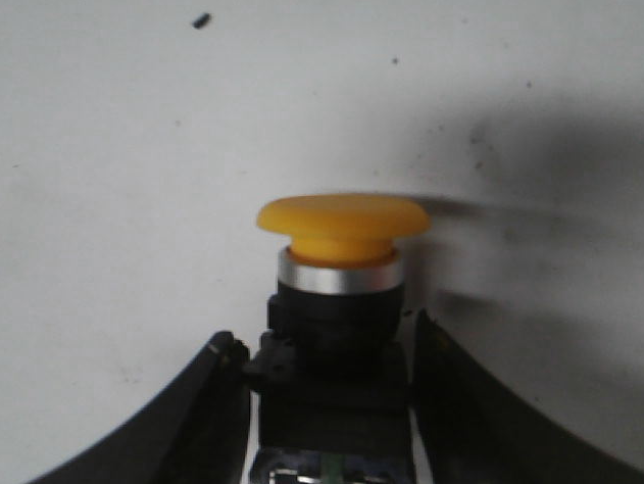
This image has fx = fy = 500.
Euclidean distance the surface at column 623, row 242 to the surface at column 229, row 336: 10 centimetres
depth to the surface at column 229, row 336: 11 centimetres
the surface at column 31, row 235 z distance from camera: 18 centimetres
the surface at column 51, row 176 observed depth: 17 centimetres
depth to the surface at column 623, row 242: 12 centimetres
